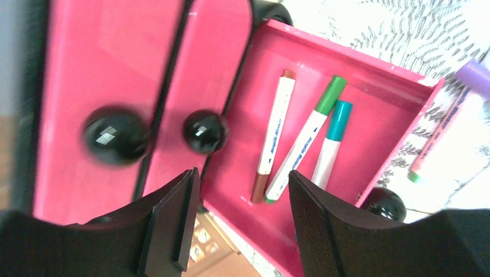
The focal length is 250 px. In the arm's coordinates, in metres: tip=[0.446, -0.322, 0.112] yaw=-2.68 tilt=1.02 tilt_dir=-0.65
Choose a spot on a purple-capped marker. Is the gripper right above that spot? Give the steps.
Purple-capped marker: pixel (447, 115)
Spot straight below the gripper: (293, 163)
Offset right in the picture ≈ 0.102 m
Offset up in the picture ≈ 0.035 m
Picture right, in the arm's axes = (cos(yaw), sin(yaw)) = (cos(-2.68), sin(-2.68)) = (-0.895, -0.445)
Picture up, in the arm's axes = (-sin(yaw), cos(yaw)) = (0.445, -0.895)
Move = offset right × picture right + offset up × picture up = 0.102 × (-0.895, -0.445) + 0.035 × (0.445, -0.895) = (-0.076, -0.077) m
New position = tip + move = (0.446, -0.322) + (-0.076, -0.077) = (0.370, -0.399) m
Length of the move = √((-0.076)² + (-0.077)²) = 0.108 m
Lined up (within 0.02 m)? 0.108 ≥ 0.02, so no
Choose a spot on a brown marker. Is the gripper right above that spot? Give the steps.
Brown marker: pixel (272, 138)
Spot straight below the gripper: (293, 163)
Offset right in the picture ≈ -0.019 m
Offset up in the picture ≈ 0.021 m
Picture right, in the arm's axes = (cos(yaw), sin(yaw)) = (cos(-2.68), sin(-2.68)) = (-0.895, -0.445)
Picture up, in the arm's axes = (-sin(yaw), cos(yaw)) = (0.445, -0.895)
Move = offset right × picture right + offset up × picture up = -0.019 × (-0.895, -0.445) + 0.021 × (0.445, -0.895) = (0.026, -0.010) m
New position = tip + move = (0.446, -0.322) + (0.026, -0.010) = (0.472, -0.332) m
Length of the move = √(0.026² + (-0.010)²) = 0.028 m
Lined up (within 0.02 m)? 0.028 ≥ 0.02, so no
